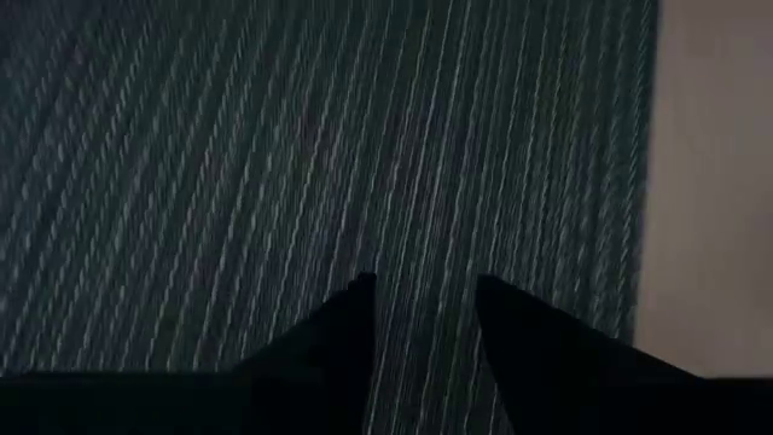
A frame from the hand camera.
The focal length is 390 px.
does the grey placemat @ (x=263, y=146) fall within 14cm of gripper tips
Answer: Yes.
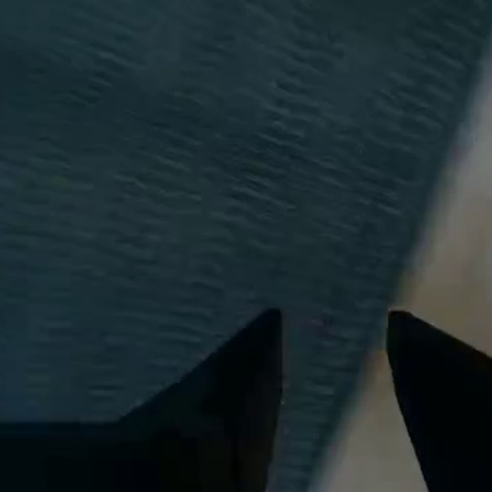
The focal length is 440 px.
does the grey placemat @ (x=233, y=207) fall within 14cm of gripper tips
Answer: Yes.
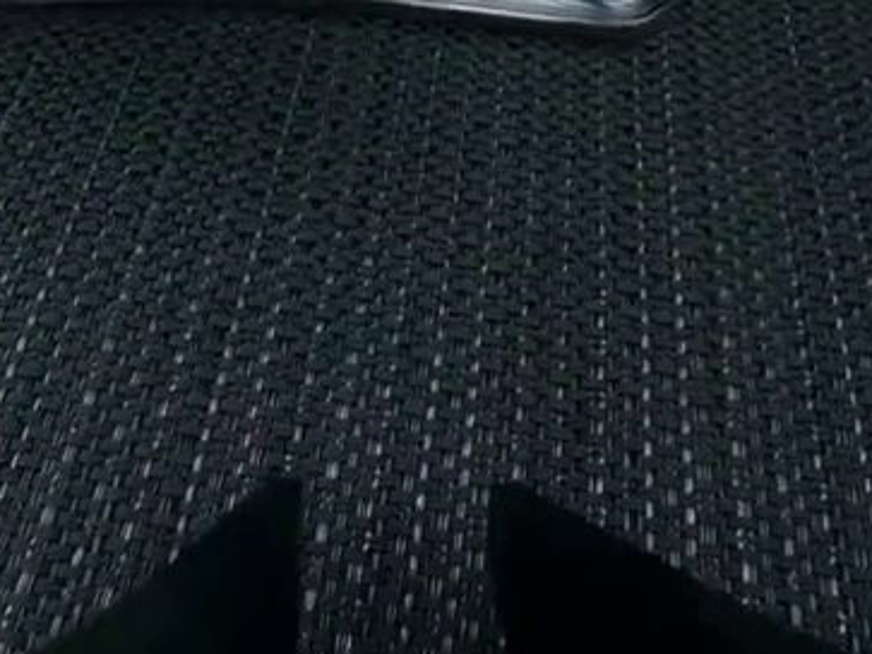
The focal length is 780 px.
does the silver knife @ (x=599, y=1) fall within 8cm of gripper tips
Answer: No.
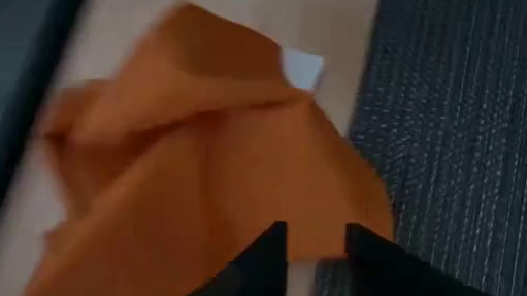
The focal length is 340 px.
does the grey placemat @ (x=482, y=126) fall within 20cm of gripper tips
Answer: Yes.
